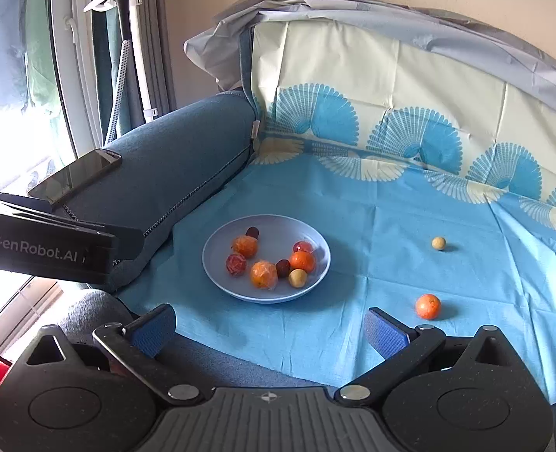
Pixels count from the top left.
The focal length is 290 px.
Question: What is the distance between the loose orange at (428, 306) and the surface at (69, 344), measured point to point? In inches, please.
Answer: roughly 16.0 in

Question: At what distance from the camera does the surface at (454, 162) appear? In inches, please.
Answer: Somewhere near 26.5 in.

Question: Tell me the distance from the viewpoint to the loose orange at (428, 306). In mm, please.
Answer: It's roughly 355 mm from the lens.

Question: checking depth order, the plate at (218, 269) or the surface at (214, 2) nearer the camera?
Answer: I'd say the plate at (218, 269).

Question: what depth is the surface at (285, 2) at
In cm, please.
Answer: 64.7 cm from the camera.

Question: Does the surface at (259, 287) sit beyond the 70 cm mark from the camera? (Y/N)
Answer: N

